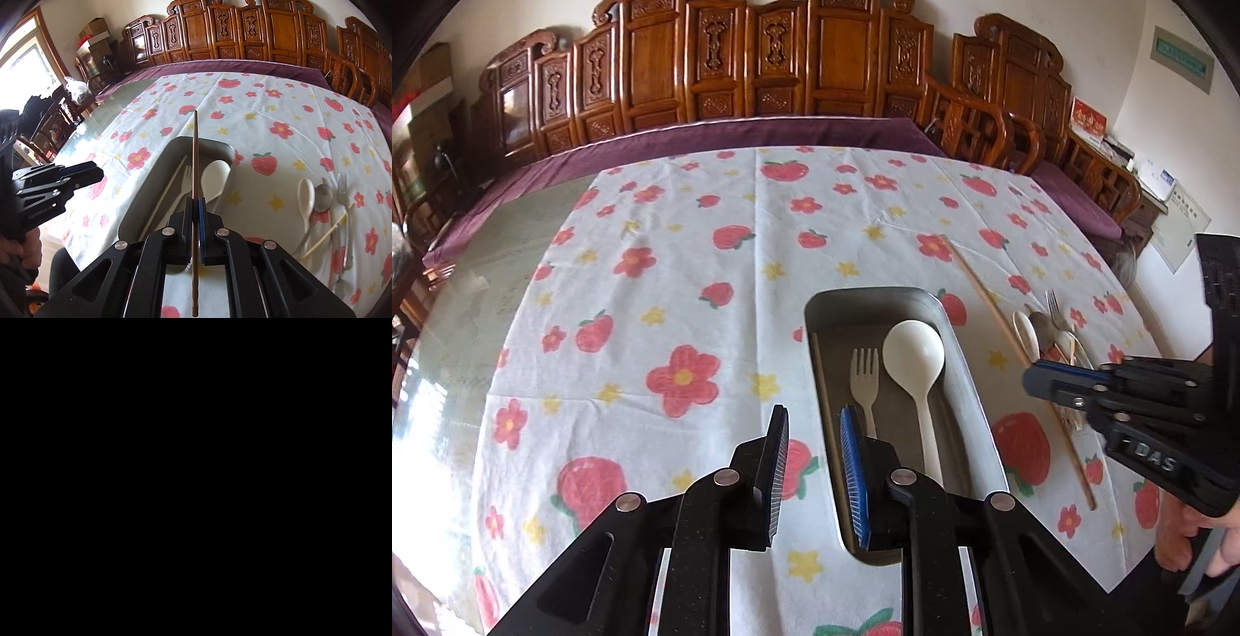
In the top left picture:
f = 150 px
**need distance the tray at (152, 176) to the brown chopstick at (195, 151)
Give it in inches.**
around 4.6 inches

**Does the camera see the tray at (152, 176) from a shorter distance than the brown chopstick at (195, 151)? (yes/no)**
no

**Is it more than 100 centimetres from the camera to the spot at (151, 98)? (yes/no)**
no

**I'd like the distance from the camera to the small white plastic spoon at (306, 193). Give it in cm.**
around 19.5 centimetres

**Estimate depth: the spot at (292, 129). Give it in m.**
around 0.290 metres

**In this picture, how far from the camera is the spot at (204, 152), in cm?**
around 28.2 centimetres

